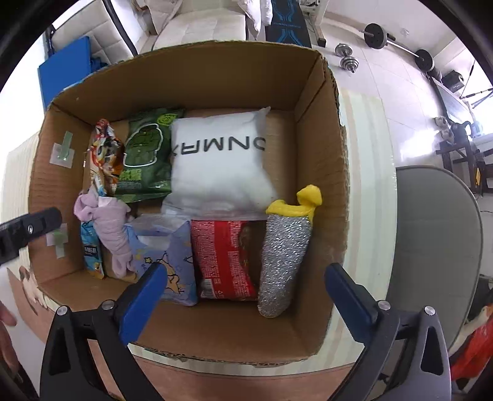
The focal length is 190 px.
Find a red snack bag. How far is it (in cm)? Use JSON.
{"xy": [219, 254], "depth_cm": 18.0}
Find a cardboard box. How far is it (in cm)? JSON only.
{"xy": [199, 77], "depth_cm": 15.6}
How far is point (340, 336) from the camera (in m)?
0.21
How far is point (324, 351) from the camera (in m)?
0.22
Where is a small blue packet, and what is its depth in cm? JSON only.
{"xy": [160, 238], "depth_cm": 17.2}
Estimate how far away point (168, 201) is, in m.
0.18
